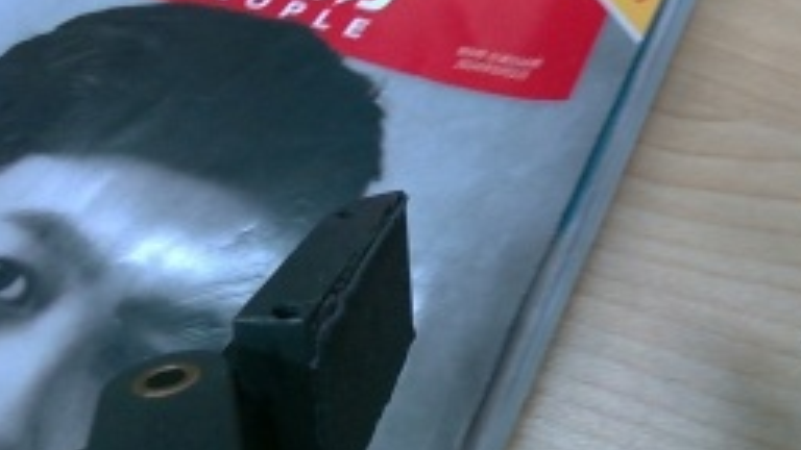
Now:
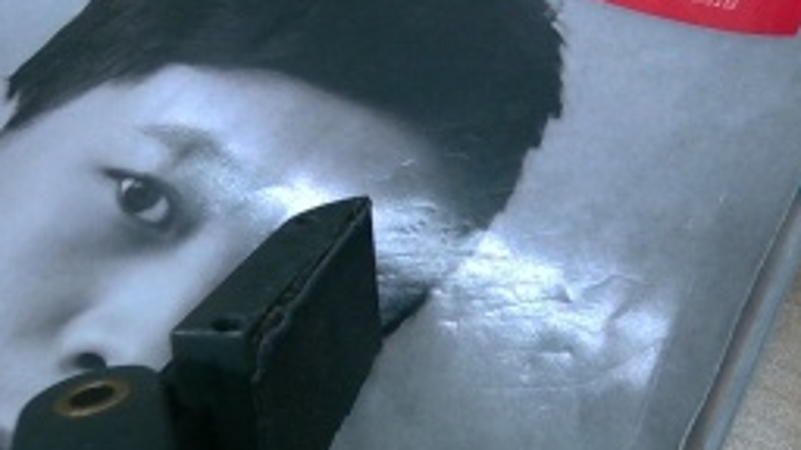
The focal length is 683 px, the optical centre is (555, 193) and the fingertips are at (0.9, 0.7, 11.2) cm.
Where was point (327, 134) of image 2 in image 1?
[176, 208]
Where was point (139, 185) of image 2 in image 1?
out of view
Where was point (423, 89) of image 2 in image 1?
[265, 163]
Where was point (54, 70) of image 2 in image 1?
out of view
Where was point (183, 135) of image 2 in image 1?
[40, 219]
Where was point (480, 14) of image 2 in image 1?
[315, 94]
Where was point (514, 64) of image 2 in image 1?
[343, 136]
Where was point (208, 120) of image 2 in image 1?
[64, 203]
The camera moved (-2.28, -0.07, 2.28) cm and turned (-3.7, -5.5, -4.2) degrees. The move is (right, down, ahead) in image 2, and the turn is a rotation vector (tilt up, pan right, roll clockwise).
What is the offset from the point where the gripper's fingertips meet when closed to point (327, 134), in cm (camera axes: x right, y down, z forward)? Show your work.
Match in image 1: (176, 208)
Lens distortion: small
Corrected for the turn = (176, 208) rotated by (3.7, 5.5, 4.2) degrees = (258, 140)
Disparity in x = 258 − 327 = -69 px
Pixels from centre = 258 − 555 = -297 px
Depth = (focal length × move right − pixels from centre × move ahead) ÷ disparity = (683 × (-2.28) − (-297) × 2.28) ÷ (-69) = (-1557.24 − (-677.16)) ÷ (-69) = -880.08 ÷ (-69) = 12.8 cm
Right of the camera = (x − centre x) × depth ÷ focal length = (327 − 555) × 12.8 ÷ 683 = -4.3 cm
Down from the camera = (y − centre y) × depth ÷ focal length = (134 − 193) × 12.8 ÷ 683 = -1.1 cm
From the fingertips = (right, down, depth) − fingertips = (-4.3, -1.1, 12.8) − (0.9, 0.7, 11.2) = (-5.2, -1.8, 1.6) cm
Would closing now pinch that exact spot? no
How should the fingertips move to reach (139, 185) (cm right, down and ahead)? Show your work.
Match in image 1: out of view, so can't triangulate
Depth ≈ 11.8 cm
Right of the camera = (x − centre x) × depth ÷ focal length = (139 − 555) × 11.8 ÷ 683 = -7.2 cm
Down from the camera = (y − centre y) × depth ÷ focal length = (185 − 193) × 11.8 ÷ 683 = -0.1 cm
From the fingertips = (right, down, depth) − fingertips = (-7.2, -0.1, 11.8) − (0.9, 0.7, 11.2) = (-8.1, -0.8, 0.6) cm
Would closing now pinch that exact spot? no
